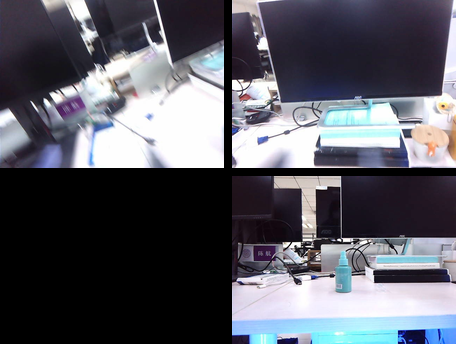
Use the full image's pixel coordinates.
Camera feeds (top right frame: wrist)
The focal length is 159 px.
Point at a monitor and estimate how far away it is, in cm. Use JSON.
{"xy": [354, 49], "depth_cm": 47.1}
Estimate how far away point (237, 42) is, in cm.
77.8
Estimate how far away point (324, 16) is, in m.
0.44
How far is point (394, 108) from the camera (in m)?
0.71
